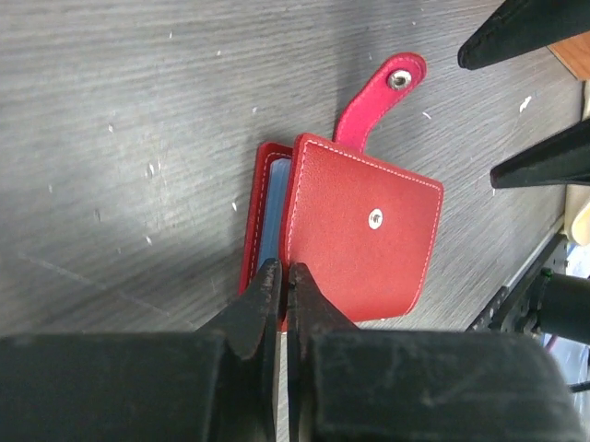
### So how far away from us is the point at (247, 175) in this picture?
about 15 cm

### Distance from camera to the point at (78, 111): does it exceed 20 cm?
no

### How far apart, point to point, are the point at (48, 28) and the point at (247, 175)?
about 7 cm

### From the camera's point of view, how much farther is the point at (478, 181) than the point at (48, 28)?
about 20 cm

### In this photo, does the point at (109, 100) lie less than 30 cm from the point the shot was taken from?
yes

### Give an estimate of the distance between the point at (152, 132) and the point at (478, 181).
about 25 cm

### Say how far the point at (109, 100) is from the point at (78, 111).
about 1 cm

